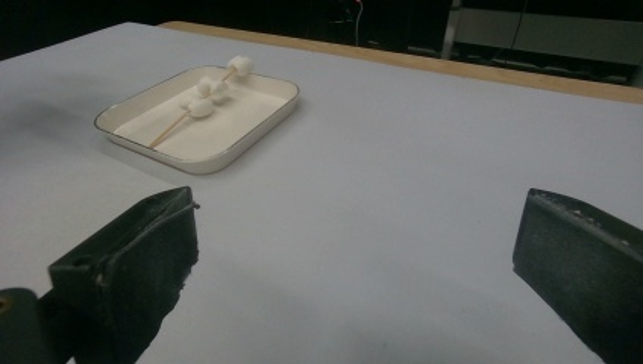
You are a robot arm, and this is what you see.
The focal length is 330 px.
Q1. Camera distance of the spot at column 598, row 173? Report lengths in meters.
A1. That's 0.241 m.

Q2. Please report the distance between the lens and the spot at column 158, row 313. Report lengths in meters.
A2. Somewhere near 0.069 m.

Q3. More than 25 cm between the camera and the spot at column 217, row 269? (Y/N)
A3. N

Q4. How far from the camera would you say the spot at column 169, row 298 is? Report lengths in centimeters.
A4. Estimated at 7.3 cm.

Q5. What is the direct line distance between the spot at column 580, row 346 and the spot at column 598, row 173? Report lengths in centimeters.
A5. About 14.8 cm apart.

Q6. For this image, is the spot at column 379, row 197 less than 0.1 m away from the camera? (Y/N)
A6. N

